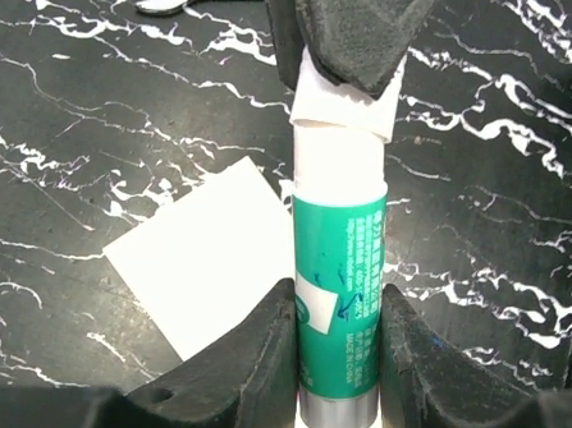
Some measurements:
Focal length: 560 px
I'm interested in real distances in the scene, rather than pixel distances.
1. Can you measure the point at (339, 351) to the point at (547, 106)?
Roughly 0.406 m.
2. does the point at (339, 351) sit closer to the lens than the point at (401, 253) does
Yes.
3. How far does the camera sit from the point at (64, 96)?
Roughly 0.372 m.
4. What distance is the point at (74, 153) from the camera at?
Roughly 0.365 m.
5. The point at (428, 91) is less than 0.86 m from camera, true?
Yes.
6. Compare the depth of the point at (547, 106) and the point at (136, 141). Which is farther?
The point at (547, 106).
7. How far is the point at (401, 253) to the point at (428, 91)?
Roughly 0.133 m.
